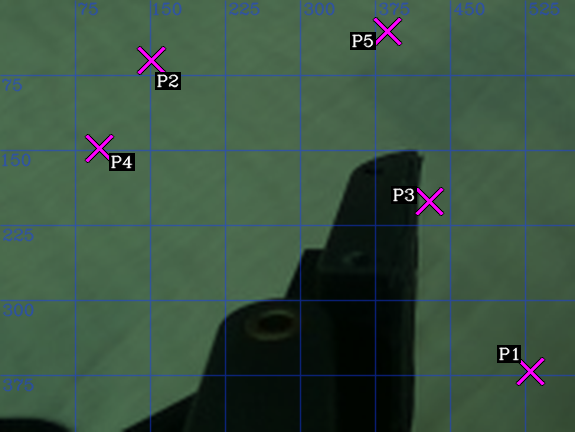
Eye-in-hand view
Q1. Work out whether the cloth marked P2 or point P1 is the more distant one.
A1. The cloth marked P2.

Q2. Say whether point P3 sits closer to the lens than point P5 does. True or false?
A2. True.

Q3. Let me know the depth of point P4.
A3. 217 millimetres.

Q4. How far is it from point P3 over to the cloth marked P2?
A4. 101 millimetres.

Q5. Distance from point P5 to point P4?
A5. 92 millimetres.

